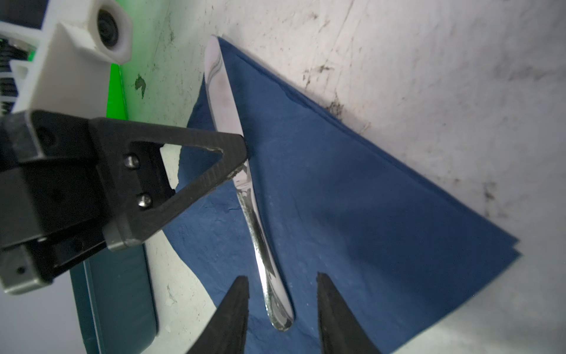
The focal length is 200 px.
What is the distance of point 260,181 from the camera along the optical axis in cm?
14.1

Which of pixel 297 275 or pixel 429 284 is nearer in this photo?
pixel 429 284

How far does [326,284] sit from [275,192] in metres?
0.06

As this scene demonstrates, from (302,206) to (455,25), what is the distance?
0.334 ft

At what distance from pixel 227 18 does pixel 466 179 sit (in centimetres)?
17.3

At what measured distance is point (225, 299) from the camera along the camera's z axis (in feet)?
0.25

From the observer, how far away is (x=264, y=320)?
15.2 cm

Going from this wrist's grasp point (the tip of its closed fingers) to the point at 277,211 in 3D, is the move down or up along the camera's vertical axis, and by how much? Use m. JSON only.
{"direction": "up", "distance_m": 0.025}

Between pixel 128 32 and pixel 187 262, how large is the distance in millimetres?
195

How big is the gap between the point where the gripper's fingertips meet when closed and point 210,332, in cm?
3.9

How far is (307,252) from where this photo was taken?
124 mm

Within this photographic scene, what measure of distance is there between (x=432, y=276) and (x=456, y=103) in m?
0.07

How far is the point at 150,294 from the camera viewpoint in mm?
291

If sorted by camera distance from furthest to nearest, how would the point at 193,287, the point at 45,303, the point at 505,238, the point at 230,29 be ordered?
the point at 45,303 > the point at 193,287 > the point at 230,29 > the point at 505,238

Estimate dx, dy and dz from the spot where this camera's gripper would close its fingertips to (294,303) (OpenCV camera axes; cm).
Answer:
(1.1, 3.3, 4.0)

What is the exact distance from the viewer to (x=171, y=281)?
0.25 metres

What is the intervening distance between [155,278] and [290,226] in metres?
0.27

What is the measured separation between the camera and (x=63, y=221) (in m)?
0.09

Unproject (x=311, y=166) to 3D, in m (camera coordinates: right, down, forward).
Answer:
(0.019, -0.003, 0.116)

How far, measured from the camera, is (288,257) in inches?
5.24

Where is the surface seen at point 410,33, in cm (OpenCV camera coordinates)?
(5.7, -5.6, 8.5)

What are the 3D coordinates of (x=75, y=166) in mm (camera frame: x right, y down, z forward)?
(-98, -2, 95)

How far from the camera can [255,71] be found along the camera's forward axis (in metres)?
0.13

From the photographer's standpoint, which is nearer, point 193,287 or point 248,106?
point 248,106

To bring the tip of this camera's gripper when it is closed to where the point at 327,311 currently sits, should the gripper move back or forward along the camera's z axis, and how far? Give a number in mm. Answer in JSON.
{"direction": "back", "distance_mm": 22}

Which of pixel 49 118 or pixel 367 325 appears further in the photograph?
pixel 367 325

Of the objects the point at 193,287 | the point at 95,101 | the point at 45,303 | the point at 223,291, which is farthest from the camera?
the point at 45,303
